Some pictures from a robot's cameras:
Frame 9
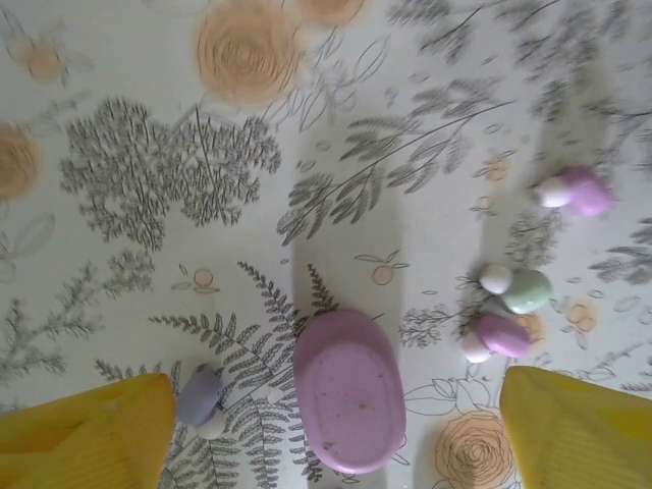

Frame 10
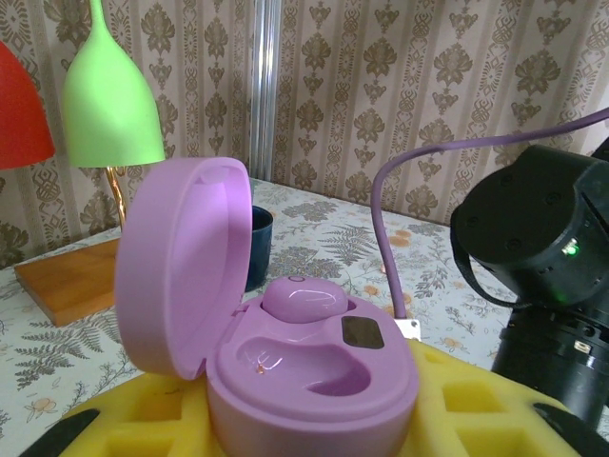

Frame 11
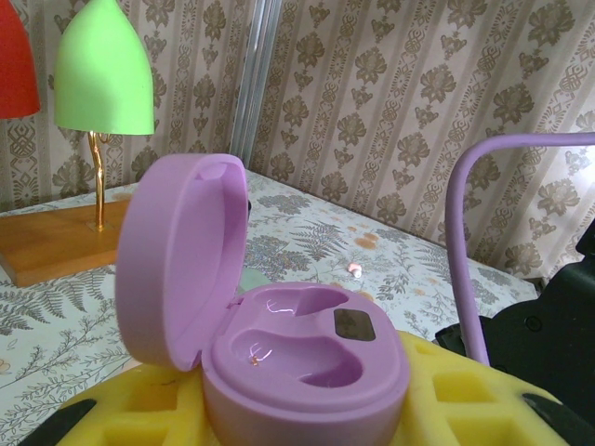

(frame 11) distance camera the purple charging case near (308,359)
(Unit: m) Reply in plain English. Close to 0.072 m.
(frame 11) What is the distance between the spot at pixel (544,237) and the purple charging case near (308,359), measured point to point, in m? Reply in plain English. The distance is about 0.783 m.
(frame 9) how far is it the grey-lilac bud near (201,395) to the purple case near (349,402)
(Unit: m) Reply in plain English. Somewhere around 0.059 m.
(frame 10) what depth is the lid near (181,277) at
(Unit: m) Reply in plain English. Looks like 0.071 m.
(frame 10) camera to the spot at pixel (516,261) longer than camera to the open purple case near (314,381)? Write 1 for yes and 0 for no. 1
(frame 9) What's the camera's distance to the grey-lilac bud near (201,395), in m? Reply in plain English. I'd estimate 0.154 m.
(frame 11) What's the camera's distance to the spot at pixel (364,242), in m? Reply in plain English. About 0.657 m from the camera.
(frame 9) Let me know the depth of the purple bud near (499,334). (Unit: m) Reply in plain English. Roughly 0.157 m.
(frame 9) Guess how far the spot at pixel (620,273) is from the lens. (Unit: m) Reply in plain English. 0.171 m, roughly.
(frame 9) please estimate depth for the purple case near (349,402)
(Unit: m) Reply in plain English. Roughly 0.141 m from the viewpoint.
